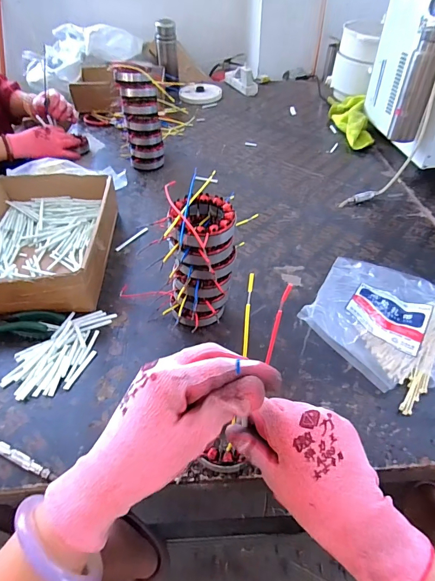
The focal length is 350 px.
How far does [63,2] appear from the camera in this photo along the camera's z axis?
62.39 inches

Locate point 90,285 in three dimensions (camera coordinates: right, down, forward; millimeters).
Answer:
(-204, -8, 569)

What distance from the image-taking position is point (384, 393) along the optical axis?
480mm

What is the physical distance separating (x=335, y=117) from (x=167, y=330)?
938 millimetres

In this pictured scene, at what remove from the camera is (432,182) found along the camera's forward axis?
2.818ft

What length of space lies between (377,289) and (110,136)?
88.7 cm

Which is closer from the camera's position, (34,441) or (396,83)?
(34,441)

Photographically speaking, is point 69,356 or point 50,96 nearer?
point 69,356

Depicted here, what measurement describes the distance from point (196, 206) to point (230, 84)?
3.626ft

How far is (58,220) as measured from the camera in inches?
28.91

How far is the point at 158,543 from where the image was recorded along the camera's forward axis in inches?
25.92

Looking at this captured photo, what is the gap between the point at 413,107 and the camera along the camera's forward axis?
775 millimetres

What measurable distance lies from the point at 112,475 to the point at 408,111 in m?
0.91

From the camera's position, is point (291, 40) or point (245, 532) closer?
point (245, 532)

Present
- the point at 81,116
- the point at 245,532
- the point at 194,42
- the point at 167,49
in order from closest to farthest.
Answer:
the point at 245,532, the point at 81,116, the point at 167,49, the point at 194,42

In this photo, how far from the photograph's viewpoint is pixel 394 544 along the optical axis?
21.7cm

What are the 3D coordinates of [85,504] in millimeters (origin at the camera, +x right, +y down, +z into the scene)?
(-77, 124, 205)

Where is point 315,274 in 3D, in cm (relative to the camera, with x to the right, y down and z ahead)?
(18.2, -3.0, 65.2)

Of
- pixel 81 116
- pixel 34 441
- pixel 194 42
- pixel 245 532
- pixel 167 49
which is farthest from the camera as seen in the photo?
pixel 194 42

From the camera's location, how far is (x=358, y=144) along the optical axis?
98.6cm

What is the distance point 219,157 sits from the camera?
38.65 inches

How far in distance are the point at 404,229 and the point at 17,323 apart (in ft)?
2.45

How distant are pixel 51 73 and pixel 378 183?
3.950 ft
